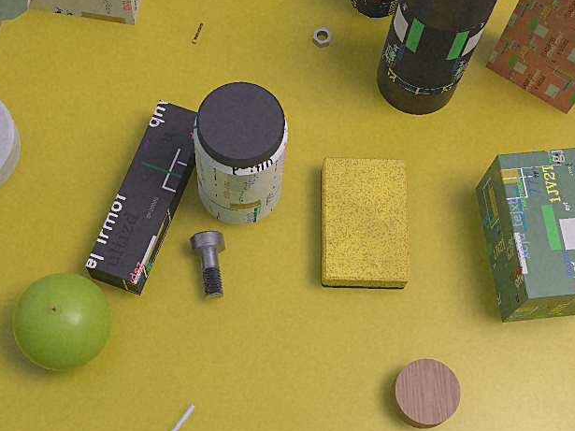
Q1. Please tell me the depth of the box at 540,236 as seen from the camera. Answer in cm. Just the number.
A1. 78.3

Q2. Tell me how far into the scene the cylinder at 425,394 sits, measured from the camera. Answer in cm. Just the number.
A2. 78.6

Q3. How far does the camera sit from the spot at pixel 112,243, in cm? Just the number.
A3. 80.5

